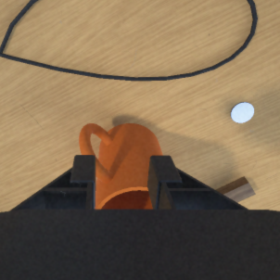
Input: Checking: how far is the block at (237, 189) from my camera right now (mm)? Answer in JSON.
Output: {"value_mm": 318}
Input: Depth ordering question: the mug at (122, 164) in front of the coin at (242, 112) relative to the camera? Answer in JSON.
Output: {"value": true}
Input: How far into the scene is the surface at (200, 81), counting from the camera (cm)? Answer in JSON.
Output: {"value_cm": 25.8}
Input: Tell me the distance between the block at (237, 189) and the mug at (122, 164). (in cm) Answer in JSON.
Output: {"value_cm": 17.0}
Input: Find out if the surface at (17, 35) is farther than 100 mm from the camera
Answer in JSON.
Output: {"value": true}
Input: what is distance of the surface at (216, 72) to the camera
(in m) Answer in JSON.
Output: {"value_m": 0.255}
